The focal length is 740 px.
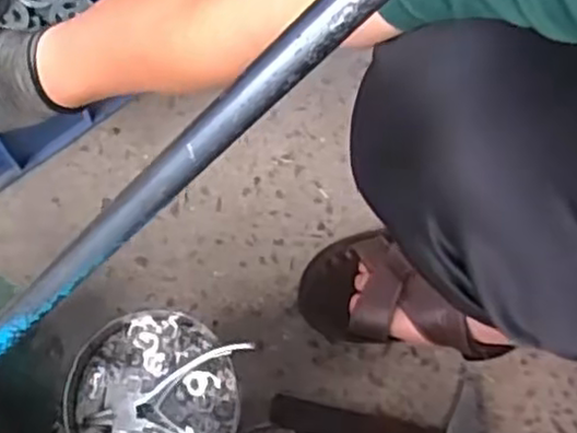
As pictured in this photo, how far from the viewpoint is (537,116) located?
29.2cm

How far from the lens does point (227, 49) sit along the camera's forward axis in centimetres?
40.7

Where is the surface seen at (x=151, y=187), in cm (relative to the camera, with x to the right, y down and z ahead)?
(-3.8, -0.8, 20.1)

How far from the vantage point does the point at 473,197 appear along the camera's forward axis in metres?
0.309

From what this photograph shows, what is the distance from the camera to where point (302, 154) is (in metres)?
0.848

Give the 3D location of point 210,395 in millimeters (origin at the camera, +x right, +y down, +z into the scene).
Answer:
(-61, 132, 581)

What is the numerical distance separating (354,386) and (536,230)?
0.494 m

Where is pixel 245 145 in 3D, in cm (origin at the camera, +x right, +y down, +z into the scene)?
(-5.0, -8.1, 83.0)

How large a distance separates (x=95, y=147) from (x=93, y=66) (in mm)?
345

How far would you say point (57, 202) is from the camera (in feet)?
2.645

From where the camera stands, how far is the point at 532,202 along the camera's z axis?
0.304 metres

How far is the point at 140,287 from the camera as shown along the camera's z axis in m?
0.786

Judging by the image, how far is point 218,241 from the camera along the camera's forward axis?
818 mm

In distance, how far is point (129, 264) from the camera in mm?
785

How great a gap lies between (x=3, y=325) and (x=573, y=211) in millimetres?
218

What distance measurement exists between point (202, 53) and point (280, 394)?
430 millimetres

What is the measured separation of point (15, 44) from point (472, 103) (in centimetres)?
42.0
